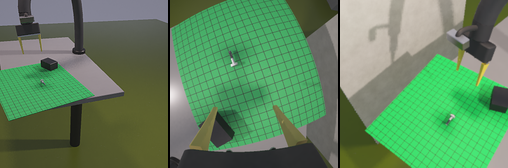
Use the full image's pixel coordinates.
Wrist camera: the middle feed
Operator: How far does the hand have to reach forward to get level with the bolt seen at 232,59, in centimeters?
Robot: 14.2 cm.
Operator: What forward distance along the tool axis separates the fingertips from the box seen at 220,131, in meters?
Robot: 0.067 m.
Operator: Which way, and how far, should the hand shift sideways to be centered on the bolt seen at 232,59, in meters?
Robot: Left by 0.025 m.
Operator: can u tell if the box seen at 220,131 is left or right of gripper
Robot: Left.
